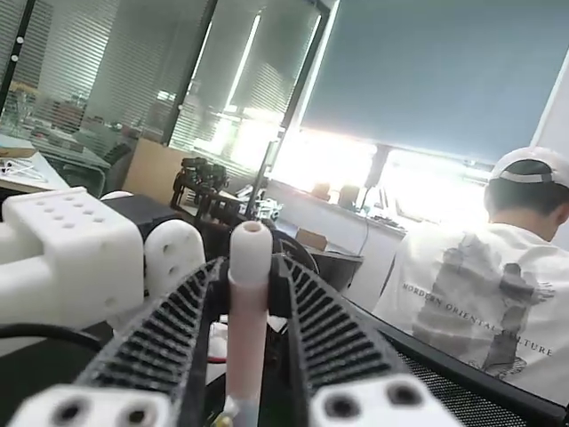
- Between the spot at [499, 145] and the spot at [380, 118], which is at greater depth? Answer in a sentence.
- Of the spot at [499, 145] and the spot at [380, 118], the more distant from the viewpoint is the spot at [380, 118].
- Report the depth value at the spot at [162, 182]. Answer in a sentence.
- In this image, the depth of the spot at [162, 182] is roughly 2.85 metres.
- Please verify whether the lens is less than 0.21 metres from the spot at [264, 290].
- yep
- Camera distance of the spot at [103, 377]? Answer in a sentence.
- The spot at [103, 377] has a depth from the camera of 0.08 metres.
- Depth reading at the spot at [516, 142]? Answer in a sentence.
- The spot at [516, 142] has a depth from the camera of 2.36 metres.
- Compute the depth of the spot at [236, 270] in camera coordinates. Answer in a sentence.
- The distance from the camera to the spot at [236, 270] is 0.13 metres.
